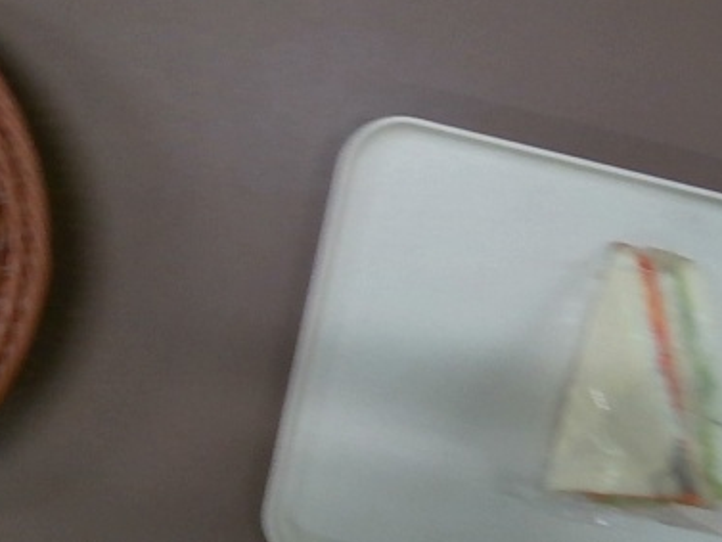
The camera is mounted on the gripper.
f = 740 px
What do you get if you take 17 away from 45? Taking 17 away from 45 leaves 28.
Need depth of the cream tray located at (422, 349) from the camera. In mm, please. 415 mm
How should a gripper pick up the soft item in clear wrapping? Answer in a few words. Gently, without squashing it
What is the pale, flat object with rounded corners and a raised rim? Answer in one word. Tray
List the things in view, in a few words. Wrapped sandwich, white tray, reddish-brown woven basket
I'd like the distance from the camera to the wrapped triangular sandwich located at (644, 387). In mm, please. 407 mm
